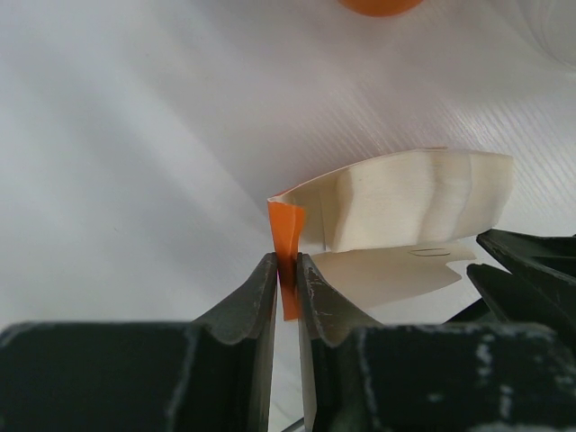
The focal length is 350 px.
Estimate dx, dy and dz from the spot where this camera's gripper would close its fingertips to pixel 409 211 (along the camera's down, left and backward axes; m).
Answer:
(-0.021, -0.056, -0.012)

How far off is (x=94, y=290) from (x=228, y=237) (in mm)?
134

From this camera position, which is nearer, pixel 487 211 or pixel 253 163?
pixel 487 211

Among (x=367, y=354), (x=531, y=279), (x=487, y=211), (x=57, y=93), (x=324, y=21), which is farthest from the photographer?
(x=57, y=93)

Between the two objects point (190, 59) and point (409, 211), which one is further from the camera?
point (190, 59)

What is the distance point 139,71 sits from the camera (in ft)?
0.850

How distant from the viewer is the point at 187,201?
0.922 ft

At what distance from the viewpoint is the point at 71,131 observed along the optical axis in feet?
0.900

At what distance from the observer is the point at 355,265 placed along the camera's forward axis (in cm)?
17.8

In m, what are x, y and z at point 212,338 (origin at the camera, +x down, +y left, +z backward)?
(0.014, 0.009, -0.041)

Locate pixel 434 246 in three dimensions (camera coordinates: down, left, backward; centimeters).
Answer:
(1.4, -7.3, -18.0)

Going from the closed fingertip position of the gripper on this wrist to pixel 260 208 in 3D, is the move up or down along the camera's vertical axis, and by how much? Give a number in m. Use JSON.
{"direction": "up", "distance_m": 0.026}

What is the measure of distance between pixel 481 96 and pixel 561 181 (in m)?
0.088

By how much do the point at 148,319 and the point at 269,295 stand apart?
9.92 inches

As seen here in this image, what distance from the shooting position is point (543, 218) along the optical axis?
26.5 cm

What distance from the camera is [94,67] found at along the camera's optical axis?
26.1cm

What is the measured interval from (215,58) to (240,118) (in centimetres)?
4.5

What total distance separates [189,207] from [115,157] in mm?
70

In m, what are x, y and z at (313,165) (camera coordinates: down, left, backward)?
(-0.041, -0.017, -0.267)

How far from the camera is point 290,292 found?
0.451ft

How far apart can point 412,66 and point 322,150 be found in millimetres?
85

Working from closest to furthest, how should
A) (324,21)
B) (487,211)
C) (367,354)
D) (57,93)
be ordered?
(367,354) → (487,211) → (324,21) → (57,93)

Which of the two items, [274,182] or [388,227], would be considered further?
[274,182]

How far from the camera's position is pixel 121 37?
254 mm

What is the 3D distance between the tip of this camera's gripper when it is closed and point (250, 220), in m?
0.136

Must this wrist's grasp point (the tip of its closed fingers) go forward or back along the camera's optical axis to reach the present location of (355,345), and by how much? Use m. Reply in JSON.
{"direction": "back", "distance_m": 0.112}

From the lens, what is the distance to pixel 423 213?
0.163 meters
